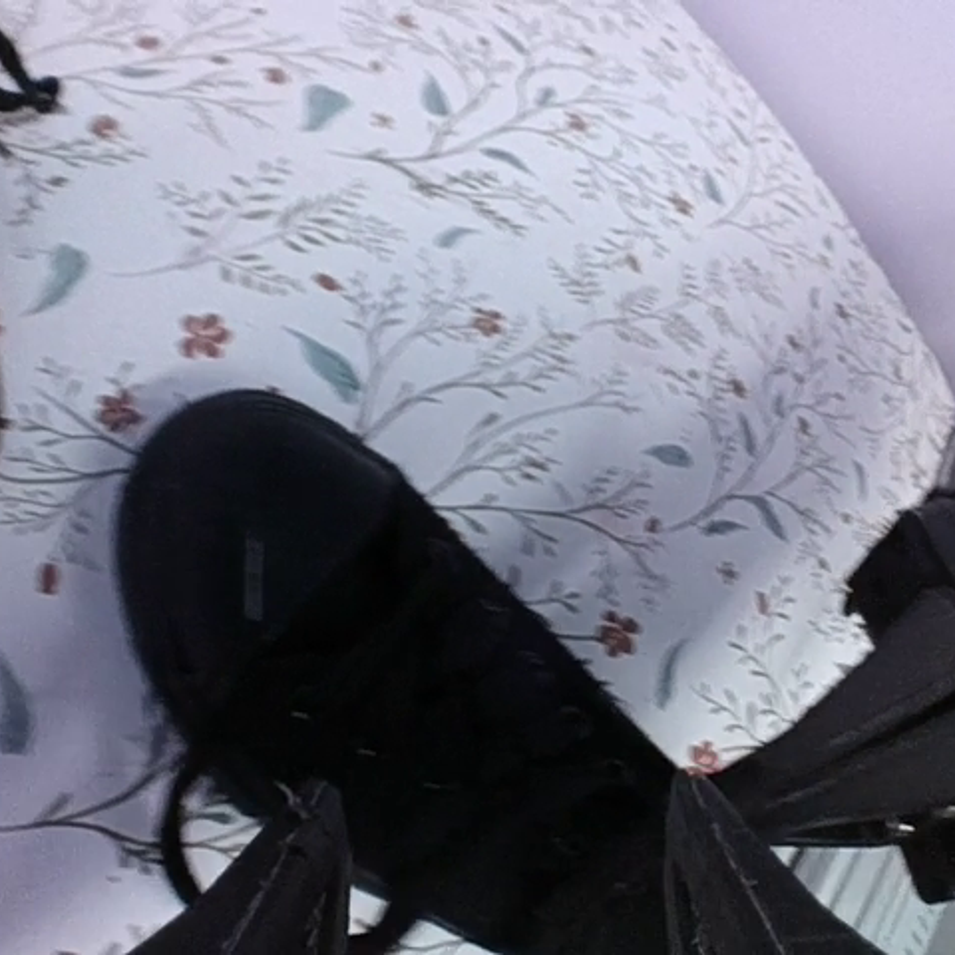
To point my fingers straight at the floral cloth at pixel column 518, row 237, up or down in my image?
up
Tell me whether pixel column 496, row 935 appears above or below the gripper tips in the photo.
below
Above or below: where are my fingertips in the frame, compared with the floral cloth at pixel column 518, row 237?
below
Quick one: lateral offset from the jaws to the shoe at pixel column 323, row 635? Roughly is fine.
left by 4 centimeters
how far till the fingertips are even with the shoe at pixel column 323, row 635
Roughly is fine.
about 5 centimeters
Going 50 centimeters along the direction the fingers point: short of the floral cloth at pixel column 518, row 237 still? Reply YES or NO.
NO
